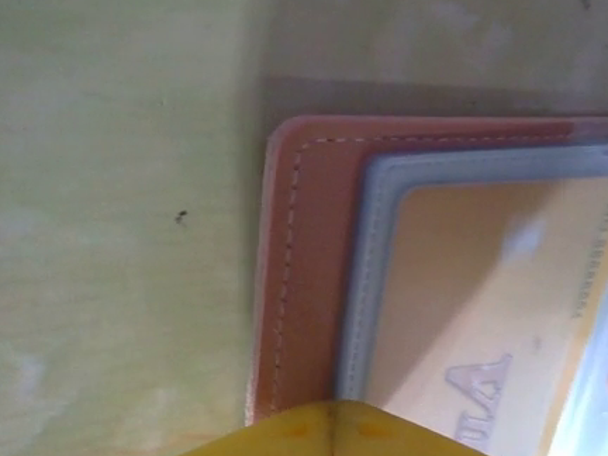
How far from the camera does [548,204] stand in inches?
3.79

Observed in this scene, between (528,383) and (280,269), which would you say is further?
(528,383)

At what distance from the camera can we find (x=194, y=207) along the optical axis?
0.076 m

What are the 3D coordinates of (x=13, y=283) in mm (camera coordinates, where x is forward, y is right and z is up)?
(69, -36, -7)

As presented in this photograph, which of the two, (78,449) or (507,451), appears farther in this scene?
(507,451)

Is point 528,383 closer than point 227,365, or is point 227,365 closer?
point 227,365

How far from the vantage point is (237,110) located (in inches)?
2.89

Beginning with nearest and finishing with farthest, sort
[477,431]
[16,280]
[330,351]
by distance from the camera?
1. [16,280]
2. [330,351]
3. [477,431]

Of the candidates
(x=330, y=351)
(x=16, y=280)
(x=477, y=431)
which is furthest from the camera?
(x=477, y=431)

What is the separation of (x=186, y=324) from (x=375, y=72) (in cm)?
4.6

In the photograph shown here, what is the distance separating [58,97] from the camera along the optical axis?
0.208 ft

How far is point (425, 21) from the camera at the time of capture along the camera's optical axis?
3.20 inches

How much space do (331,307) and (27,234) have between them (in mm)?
44

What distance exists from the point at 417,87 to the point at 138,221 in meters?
0.046

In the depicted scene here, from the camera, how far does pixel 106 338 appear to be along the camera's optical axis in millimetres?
77

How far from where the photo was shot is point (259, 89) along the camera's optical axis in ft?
0.242

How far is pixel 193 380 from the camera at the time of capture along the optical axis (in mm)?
87

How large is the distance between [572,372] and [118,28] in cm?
11.2

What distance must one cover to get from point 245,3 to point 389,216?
0.036 metres

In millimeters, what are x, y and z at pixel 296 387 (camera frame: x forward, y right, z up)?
(91, -1, -26)

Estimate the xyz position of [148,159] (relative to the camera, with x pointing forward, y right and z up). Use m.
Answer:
(0.071, -0.020, 0.009)

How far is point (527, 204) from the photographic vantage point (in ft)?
0.309
